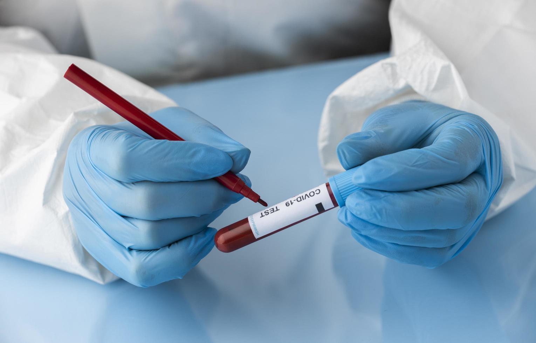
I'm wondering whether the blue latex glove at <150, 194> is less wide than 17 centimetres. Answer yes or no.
yes

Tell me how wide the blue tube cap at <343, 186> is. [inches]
0.7 inches

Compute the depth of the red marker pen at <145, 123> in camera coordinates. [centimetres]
35.8 centimetres

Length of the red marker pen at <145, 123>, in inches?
5.5 inches

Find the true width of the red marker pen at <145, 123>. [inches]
0.3 inches

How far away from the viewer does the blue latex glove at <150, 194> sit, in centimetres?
34.1 centimetres

